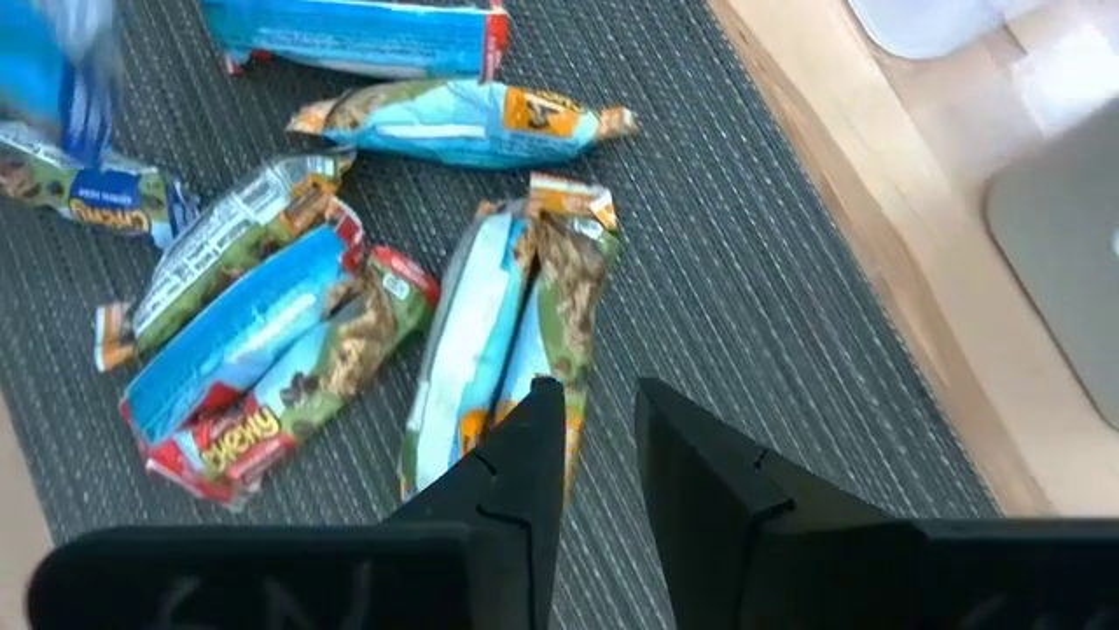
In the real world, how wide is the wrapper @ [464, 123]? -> 34 mm
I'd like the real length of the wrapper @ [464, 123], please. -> 131 mm
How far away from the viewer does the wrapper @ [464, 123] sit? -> 229 mm
